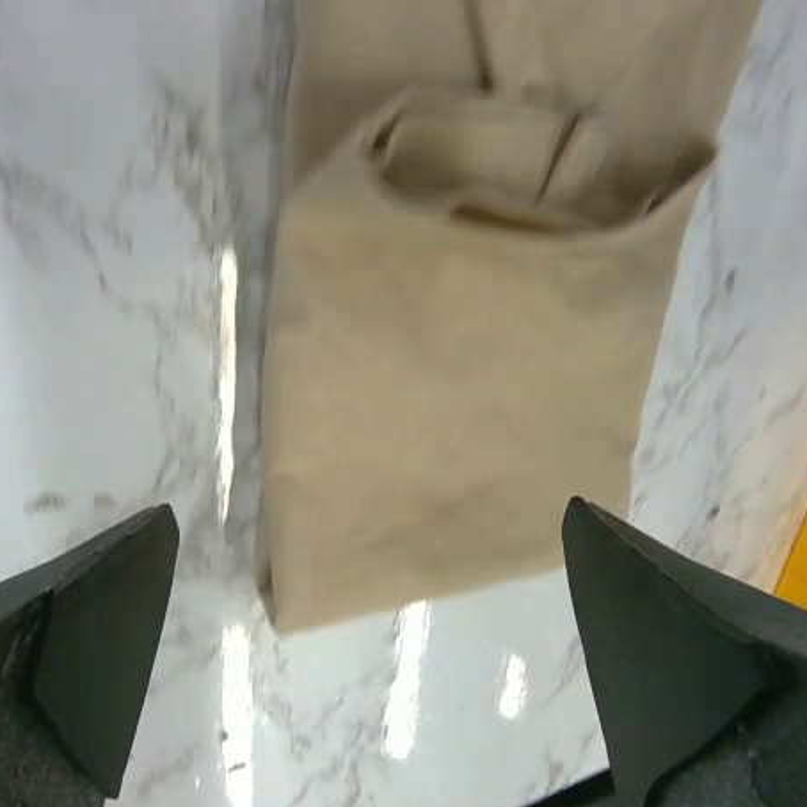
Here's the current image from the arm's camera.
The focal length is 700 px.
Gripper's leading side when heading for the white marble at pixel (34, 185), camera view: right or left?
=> Left.
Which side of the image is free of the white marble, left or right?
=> Right.
